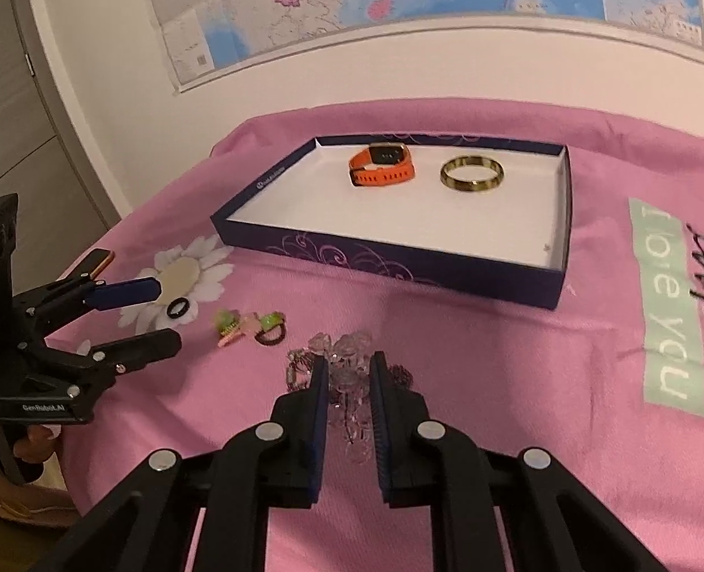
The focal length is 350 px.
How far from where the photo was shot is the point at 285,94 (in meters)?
0.51

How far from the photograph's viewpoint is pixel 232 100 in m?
0.57

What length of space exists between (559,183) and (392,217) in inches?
6.44

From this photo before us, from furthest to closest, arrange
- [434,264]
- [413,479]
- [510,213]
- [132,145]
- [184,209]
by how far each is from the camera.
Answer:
[132,145]
[184,209]
[510,213]
[434,264]
[413,479]

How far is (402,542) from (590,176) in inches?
12.94

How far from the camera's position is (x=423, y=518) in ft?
0.40

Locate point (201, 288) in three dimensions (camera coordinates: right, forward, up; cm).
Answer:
(-13.2, 28.3, -0.2)

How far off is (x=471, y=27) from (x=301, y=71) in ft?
0.89

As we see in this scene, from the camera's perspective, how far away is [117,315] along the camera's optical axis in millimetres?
283

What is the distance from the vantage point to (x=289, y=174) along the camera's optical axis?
0.38 m

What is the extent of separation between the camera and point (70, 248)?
1.02 m

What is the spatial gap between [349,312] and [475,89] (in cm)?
33.6

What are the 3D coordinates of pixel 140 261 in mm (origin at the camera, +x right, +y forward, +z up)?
(-248, 351, 28)

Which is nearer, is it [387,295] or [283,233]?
[387,295]

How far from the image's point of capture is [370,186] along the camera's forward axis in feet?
1.10

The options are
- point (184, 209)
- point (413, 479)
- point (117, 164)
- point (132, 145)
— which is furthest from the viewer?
point (117, 164)

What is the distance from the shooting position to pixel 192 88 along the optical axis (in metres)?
0.59

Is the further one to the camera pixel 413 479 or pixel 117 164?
pixel 117 164

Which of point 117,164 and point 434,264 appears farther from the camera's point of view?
point 117,164

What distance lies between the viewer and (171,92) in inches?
24.75

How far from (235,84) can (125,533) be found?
67.1cm

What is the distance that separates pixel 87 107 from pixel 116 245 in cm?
98.8

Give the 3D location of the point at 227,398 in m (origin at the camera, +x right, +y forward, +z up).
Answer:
(-0.075, 0.193, -0.069)
